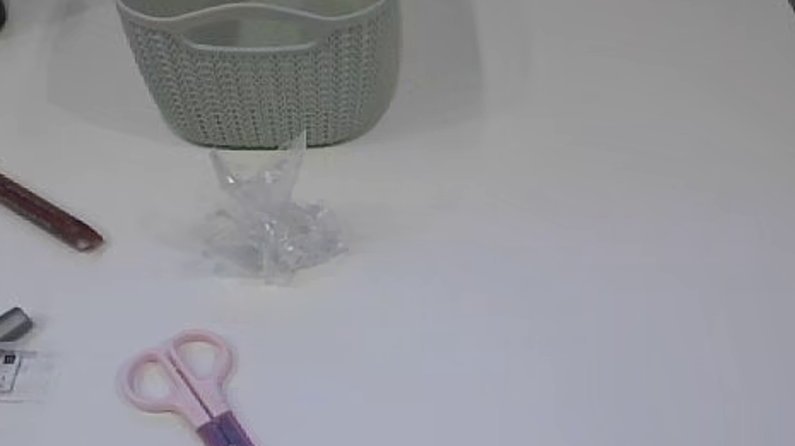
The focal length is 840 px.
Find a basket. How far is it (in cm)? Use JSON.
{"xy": [259, 45], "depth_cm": 43.7}
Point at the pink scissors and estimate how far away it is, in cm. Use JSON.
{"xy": [212, 426], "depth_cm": 38.5}
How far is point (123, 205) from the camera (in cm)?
47.8
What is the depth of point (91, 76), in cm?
55.1
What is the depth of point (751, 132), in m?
0.515
